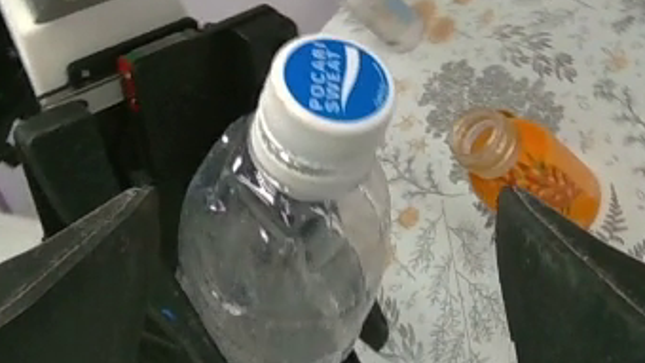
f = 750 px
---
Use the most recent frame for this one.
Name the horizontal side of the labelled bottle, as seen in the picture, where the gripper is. Left.
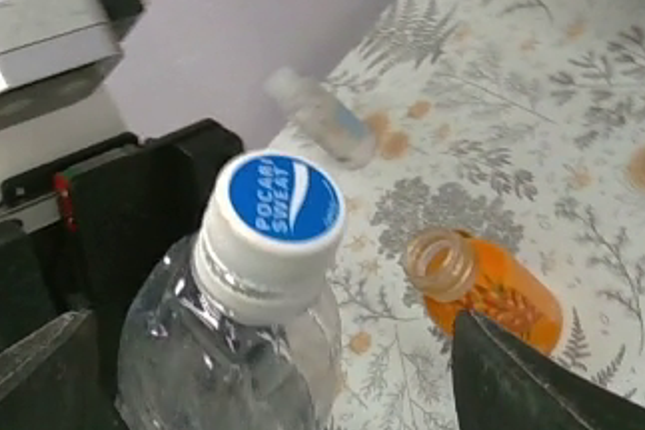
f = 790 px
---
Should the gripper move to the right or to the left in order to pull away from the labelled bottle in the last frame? Left.
